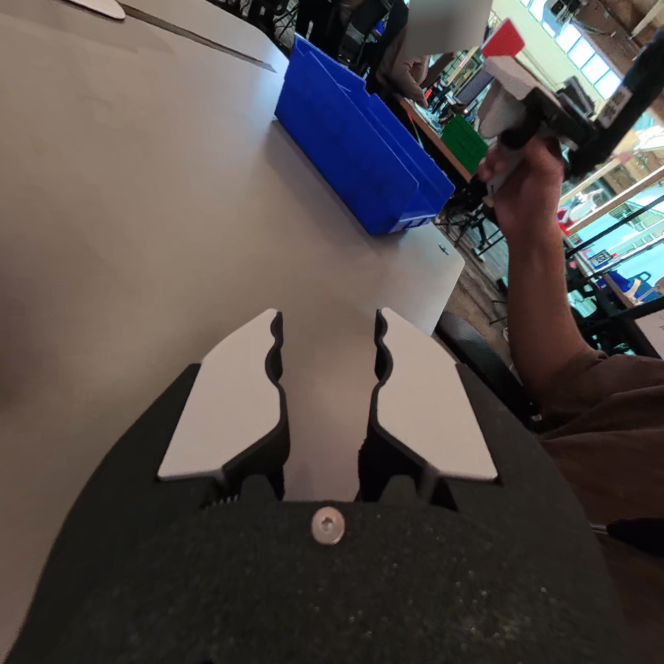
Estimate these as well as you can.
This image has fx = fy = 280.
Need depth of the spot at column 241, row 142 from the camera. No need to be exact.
14 in
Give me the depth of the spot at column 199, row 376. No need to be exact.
3 in
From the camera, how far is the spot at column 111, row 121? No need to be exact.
10 in
